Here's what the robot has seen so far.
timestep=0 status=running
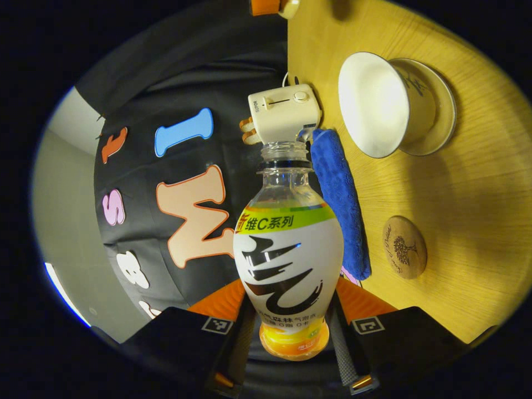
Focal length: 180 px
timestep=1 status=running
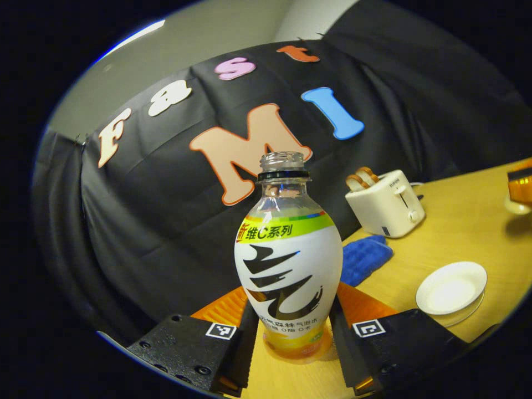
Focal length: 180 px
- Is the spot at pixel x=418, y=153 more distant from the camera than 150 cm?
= No.
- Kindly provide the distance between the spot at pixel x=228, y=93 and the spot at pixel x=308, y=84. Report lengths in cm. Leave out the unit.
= 40.8
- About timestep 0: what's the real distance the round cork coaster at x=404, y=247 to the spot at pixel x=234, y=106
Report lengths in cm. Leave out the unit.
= 81.0
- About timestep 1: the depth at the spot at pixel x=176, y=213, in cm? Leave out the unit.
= 70.8
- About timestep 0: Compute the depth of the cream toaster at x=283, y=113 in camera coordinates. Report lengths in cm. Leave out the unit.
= 39.9
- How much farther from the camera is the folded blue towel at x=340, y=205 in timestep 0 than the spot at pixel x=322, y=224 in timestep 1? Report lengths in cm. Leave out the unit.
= 29.3
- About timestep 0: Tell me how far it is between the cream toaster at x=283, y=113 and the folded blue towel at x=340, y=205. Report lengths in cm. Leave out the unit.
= 29.2
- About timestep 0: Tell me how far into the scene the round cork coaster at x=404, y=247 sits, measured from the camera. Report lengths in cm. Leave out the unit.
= 18.9
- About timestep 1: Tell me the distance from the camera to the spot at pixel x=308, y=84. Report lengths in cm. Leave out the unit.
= 70.9
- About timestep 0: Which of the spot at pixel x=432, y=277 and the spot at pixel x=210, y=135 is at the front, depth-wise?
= spot at pixel x=432, y=277
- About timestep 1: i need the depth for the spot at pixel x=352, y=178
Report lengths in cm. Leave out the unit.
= 52.4
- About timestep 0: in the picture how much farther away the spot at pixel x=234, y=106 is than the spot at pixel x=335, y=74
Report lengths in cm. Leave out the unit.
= 44.0
